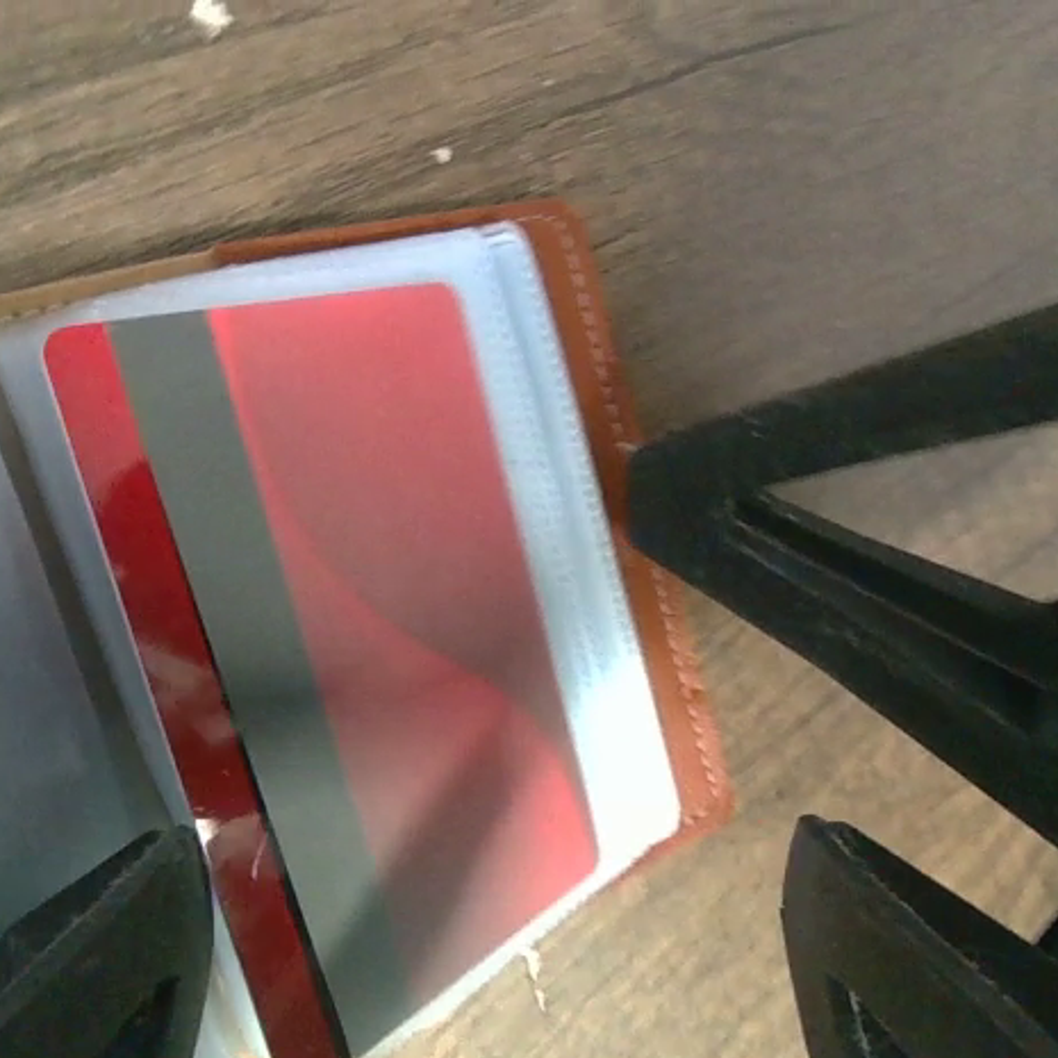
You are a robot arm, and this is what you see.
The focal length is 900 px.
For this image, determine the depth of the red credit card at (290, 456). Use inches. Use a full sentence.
The red credit card at (290, 456) sits 4.2in from the camera.

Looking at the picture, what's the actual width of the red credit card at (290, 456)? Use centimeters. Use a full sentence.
The real width of the red credit card at (290, 456) is roughly 5.1cm.

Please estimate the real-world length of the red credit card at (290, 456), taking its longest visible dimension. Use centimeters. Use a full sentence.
The longest visible dimension of the red credit card at (290, 456) is 9.0cm.

